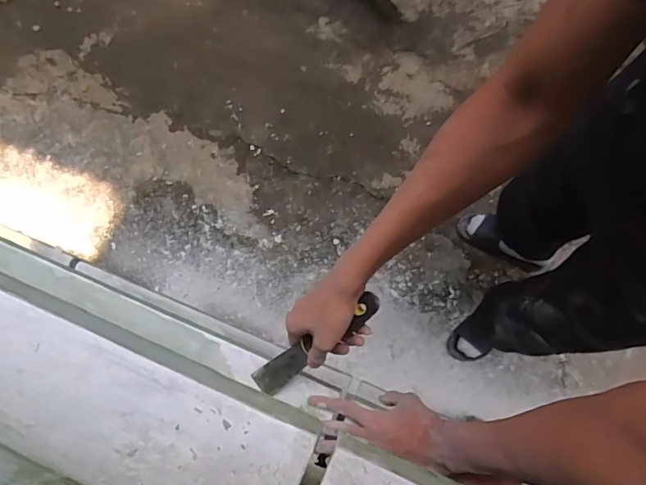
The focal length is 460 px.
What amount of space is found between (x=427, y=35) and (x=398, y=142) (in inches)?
14.89

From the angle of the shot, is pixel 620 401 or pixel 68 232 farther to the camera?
pixel 68 232

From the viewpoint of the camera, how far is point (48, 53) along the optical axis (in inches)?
64.28

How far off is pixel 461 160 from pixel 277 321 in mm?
1063

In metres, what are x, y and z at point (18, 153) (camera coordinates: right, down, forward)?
(-1.035, -0.302, 1.565)

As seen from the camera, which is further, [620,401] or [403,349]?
[403,349]

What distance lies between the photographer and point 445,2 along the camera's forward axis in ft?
5.00

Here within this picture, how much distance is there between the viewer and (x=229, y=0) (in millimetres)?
1675

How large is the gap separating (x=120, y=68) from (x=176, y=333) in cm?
142.6

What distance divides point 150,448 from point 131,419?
24mm

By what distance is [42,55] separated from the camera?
1633 mm

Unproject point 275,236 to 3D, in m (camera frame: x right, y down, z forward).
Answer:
(-0.155, -0.020, 1.494)

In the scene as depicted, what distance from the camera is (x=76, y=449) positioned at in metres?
0.32

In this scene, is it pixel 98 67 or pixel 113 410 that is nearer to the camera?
pixel 113 410

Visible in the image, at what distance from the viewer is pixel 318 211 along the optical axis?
1499 mm

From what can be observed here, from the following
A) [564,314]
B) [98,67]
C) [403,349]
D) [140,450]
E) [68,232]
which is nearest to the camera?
[140,450]

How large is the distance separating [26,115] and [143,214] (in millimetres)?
562

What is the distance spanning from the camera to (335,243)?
1.46 m

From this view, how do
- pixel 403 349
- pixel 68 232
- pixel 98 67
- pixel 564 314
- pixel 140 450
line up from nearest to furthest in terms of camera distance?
1. pixel 140 450
2. pixel 564 314
3. pixel 403 349
4. pixel 68 232
5. pixel 98 67

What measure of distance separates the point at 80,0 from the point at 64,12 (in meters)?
0.08

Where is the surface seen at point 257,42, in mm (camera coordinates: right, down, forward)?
(-234, -719, 1652)

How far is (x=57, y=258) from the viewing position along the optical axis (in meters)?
0.95

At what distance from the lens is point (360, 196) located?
1.50 m
